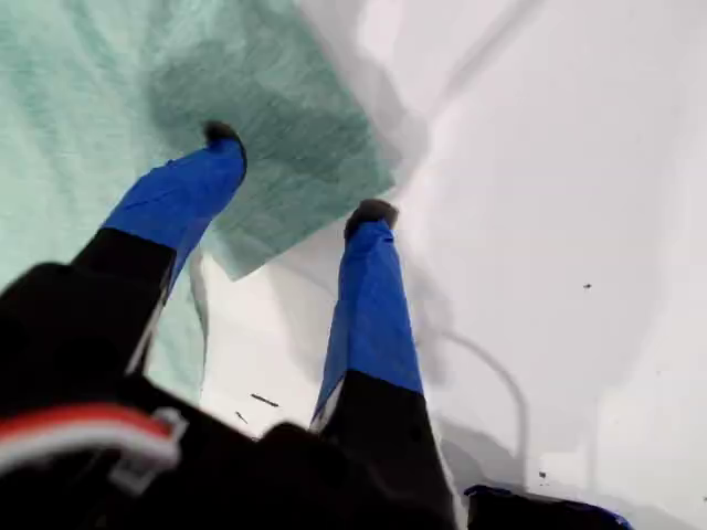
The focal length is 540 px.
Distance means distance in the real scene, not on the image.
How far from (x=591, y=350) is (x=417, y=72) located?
0.115m

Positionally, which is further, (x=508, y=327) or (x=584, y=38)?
(x=508, y=327)

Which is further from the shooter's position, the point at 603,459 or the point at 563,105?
the point at 603,459

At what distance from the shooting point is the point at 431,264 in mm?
198

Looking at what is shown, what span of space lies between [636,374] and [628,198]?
0.224ft

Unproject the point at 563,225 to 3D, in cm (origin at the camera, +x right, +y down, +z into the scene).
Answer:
(6.8, -1.3, 17.4)

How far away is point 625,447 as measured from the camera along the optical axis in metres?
0.210

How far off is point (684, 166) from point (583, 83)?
37 mm

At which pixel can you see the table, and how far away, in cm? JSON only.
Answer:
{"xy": [574, 166], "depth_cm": 16.4}

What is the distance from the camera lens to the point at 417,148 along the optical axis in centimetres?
17.7

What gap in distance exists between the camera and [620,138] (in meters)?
0.156

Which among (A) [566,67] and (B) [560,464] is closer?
(A) [566,67]

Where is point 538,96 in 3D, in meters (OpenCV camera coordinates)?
(0.054, -0.049, 0.157)

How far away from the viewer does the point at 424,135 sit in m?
0.174

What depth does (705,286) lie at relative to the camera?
168 mm

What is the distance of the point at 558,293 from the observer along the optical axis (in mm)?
188

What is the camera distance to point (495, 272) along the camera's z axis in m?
0.191

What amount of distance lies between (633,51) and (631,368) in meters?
0.108
